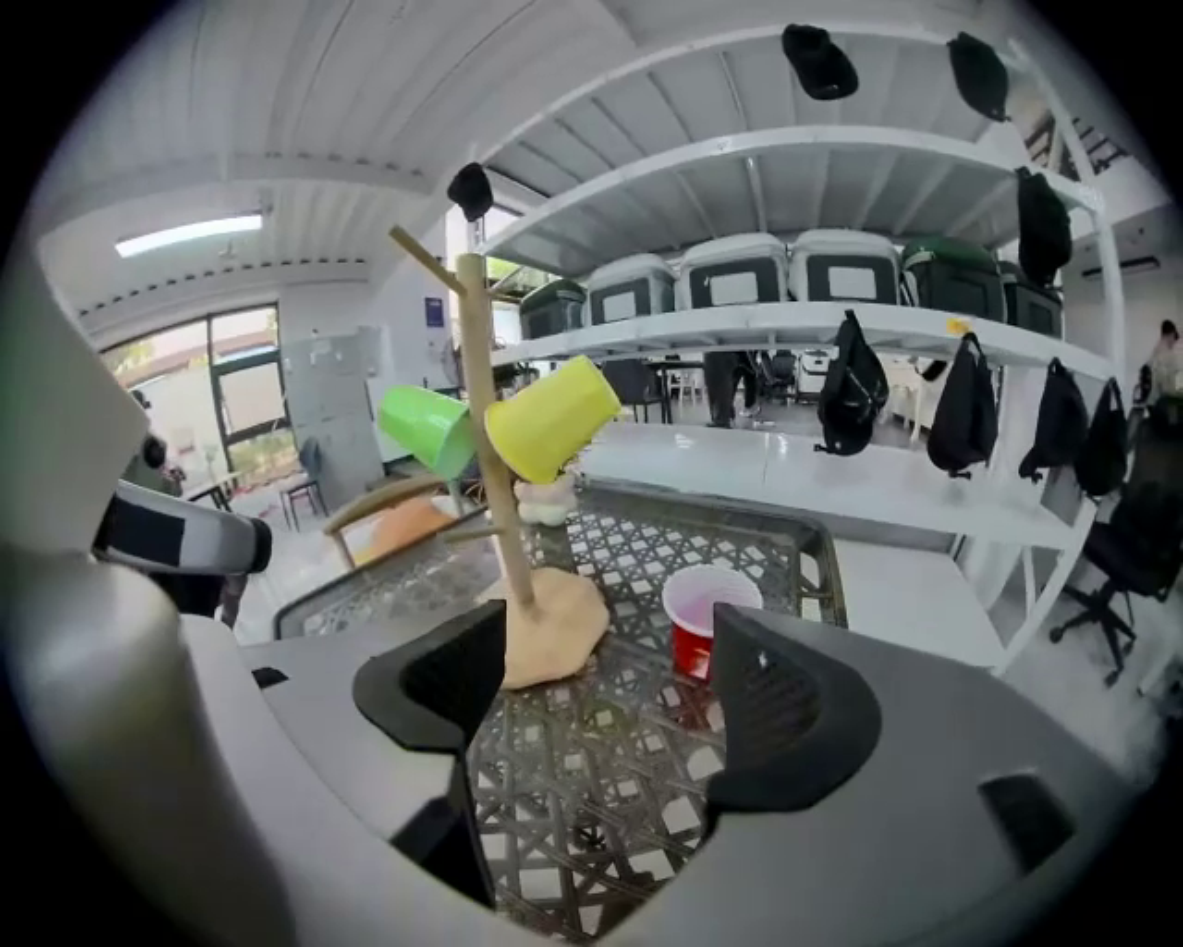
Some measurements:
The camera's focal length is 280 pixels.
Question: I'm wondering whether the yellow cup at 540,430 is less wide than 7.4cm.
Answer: yes

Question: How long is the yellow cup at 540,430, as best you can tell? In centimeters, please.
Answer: approx. 8.2cm

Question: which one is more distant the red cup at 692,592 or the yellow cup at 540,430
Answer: the red cup

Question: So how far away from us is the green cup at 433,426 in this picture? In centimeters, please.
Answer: approx. 19.0cm

